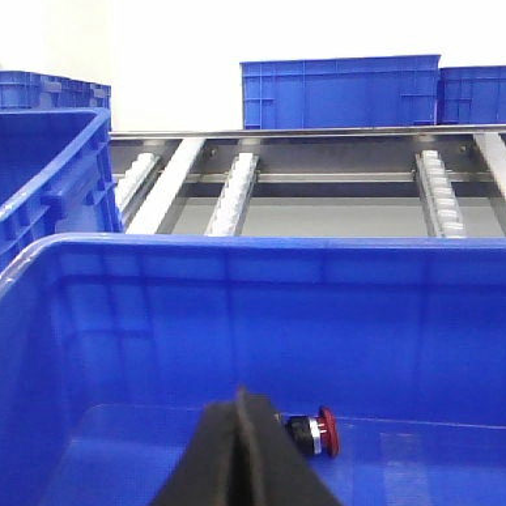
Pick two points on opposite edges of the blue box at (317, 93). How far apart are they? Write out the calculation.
Real size ≈ 42.8 cm
Edge pixels: (243, 96), (436, 89)
Size in pixels = sqrt((436 - 243)^2 + (96 - 89)^2) = 193 px
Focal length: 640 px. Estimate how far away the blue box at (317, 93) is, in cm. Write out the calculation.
Distance from the camera = focal length * real size / size in pixels = 640 * 42.8 / 193 = 141.9 cm
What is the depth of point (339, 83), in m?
1.449
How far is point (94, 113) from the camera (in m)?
0.766
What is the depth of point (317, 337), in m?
0.485
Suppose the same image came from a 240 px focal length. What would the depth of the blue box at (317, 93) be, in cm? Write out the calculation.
Distance from the camera = focal length * real size / size in pixels = 240 * 42.8 / 193 = 53.2 cm
